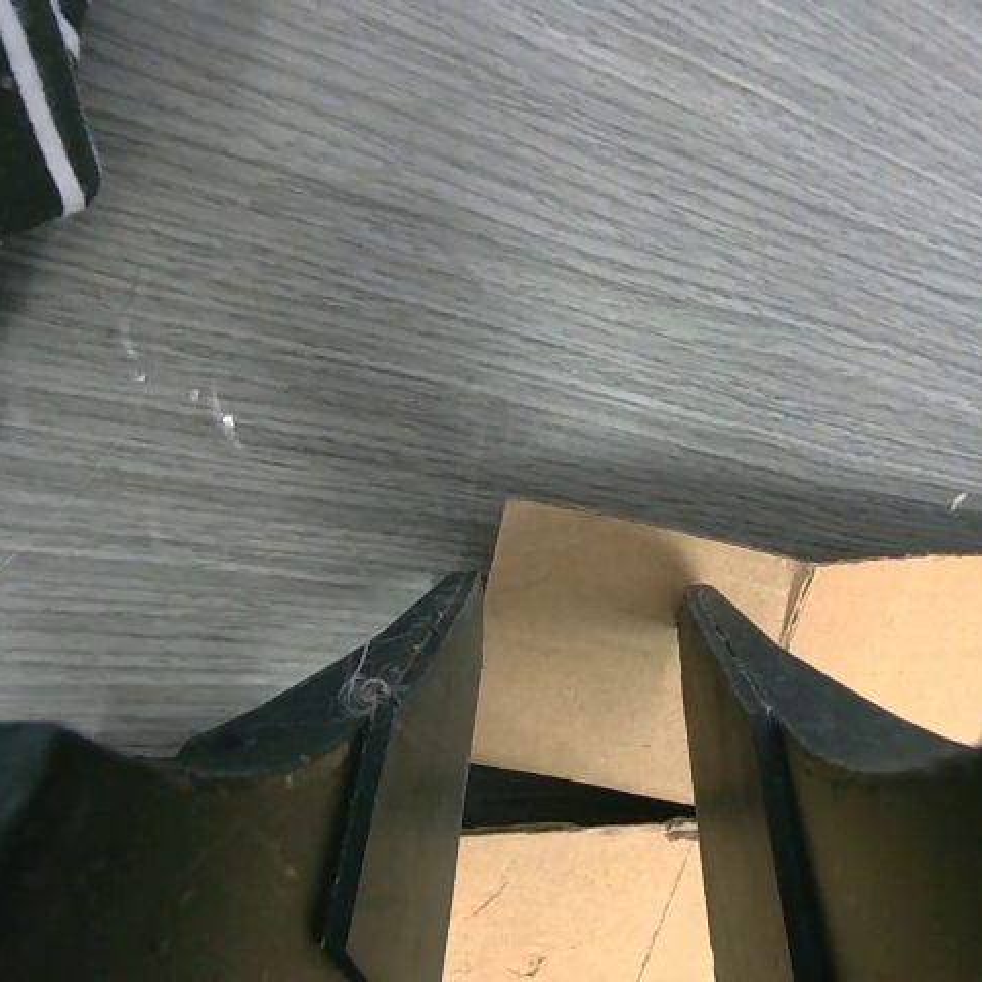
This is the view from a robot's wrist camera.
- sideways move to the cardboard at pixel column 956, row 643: right by 3.8 inches
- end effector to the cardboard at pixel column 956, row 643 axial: 0.8 inches
